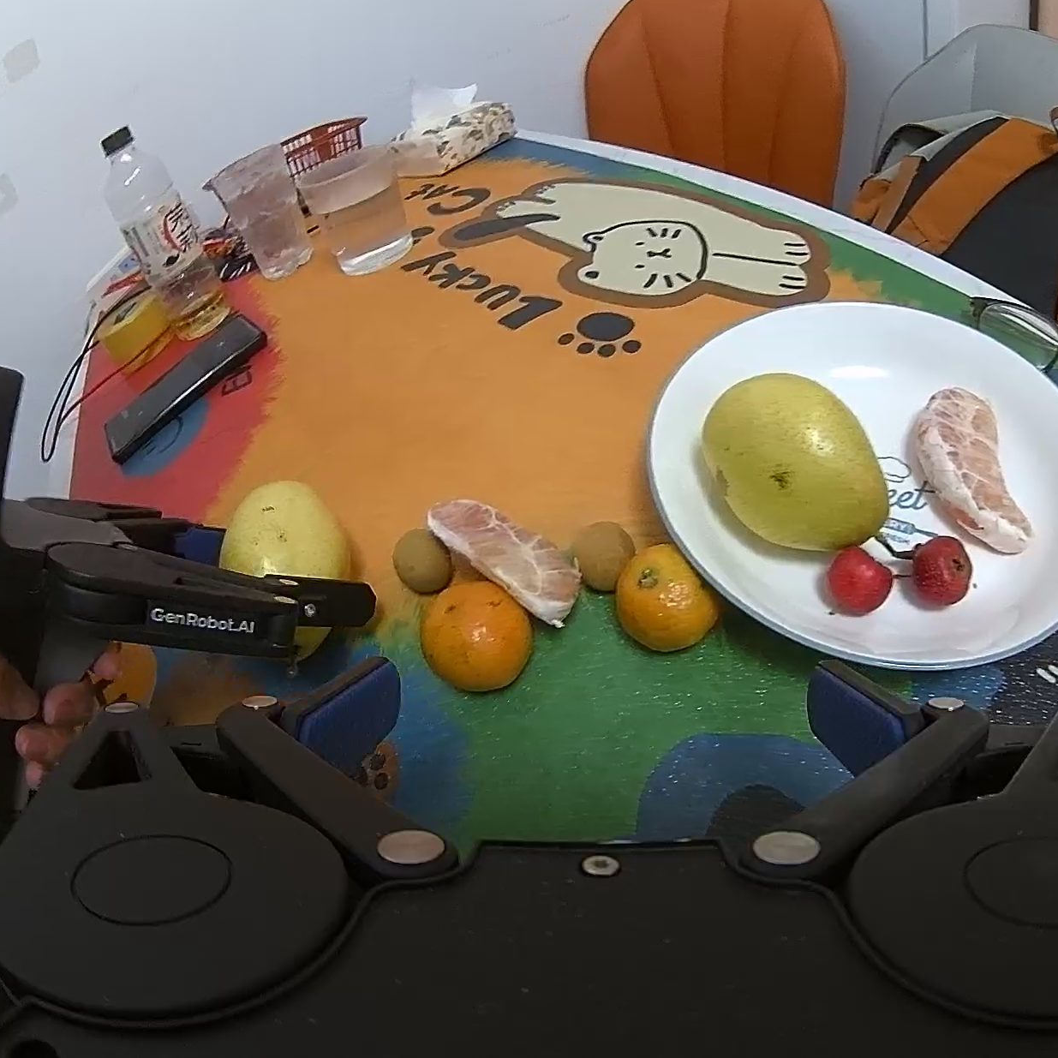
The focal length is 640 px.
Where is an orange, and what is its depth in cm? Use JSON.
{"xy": [665, 607], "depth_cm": 22.1}
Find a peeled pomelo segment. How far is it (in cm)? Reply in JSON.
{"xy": [507, 552], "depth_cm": 24.5}
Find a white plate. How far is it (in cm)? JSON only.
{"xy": [879, 355], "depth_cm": 30.0}
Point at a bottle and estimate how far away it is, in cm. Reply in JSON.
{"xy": [160, 228], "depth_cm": 42.7}
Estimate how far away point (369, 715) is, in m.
0.110
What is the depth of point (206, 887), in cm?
4.2
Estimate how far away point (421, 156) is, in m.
0.646
